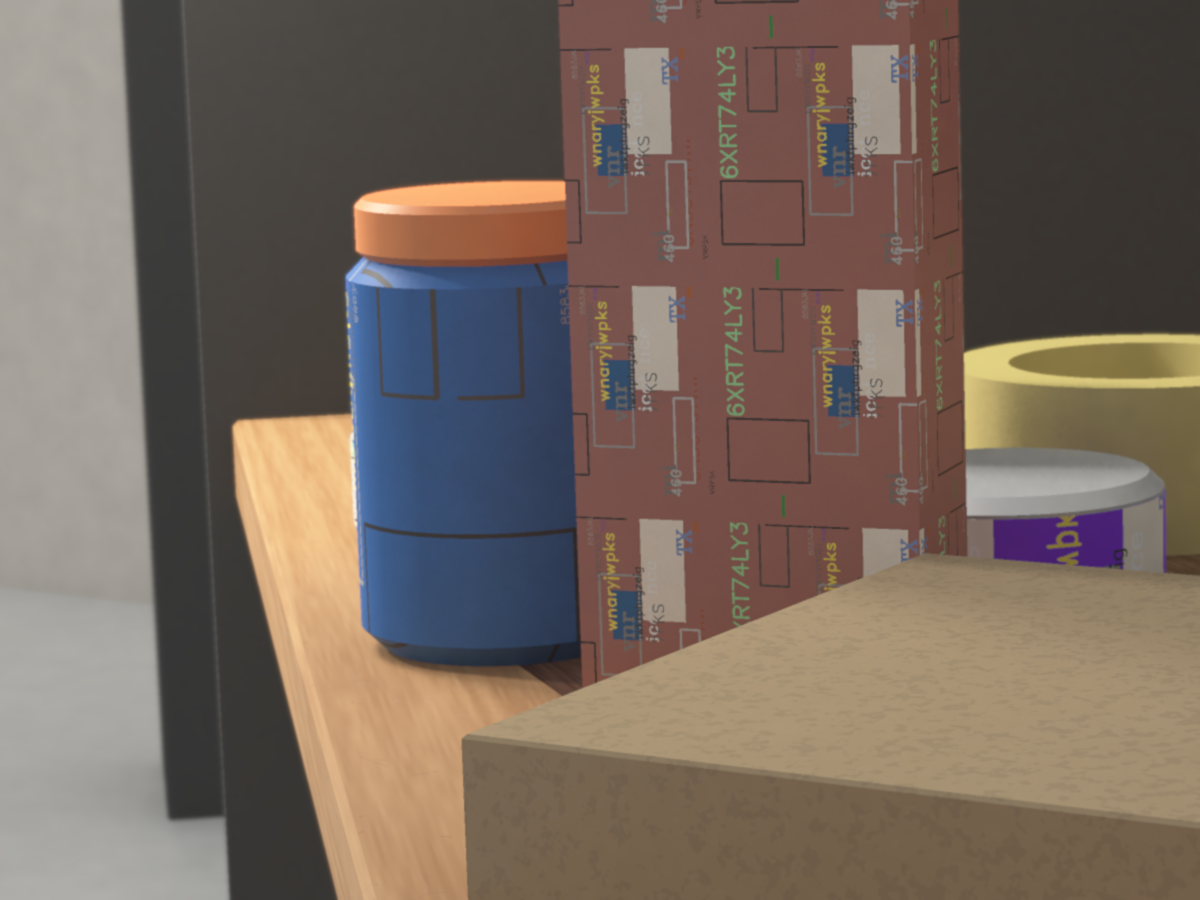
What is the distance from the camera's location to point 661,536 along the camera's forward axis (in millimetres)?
825

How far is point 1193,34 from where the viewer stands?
1354 millimetres

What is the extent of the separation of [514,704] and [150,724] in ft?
11.744

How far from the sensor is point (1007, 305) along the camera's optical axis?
136.0 centimetres

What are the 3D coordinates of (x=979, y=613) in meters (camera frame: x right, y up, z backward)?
(0.077, -0.033, -0.732)

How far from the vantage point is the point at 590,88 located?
81.4cm

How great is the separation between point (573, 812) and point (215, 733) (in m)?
3.335

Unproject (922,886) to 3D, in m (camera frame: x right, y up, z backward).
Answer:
(0.054, -0.073, -0.600)

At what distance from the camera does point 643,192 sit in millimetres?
813

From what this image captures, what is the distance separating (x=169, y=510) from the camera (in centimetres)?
388.9

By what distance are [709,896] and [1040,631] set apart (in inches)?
4.76

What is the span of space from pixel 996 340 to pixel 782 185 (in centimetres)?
57.2

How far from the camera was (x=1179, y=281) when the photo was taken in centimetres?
136.8

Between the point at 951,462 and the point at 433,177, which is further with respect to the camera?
the point at 433,177

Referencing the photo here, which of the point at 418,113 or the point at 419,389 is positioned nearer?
the point at 419,389

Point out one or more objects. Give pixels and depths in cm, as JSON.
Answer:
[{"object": "jar", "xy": [465, 423], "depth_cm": 89.1}]

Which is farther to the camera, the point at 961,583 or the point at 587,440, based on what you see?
the point at 587,440

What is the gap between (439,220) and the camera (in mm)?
887
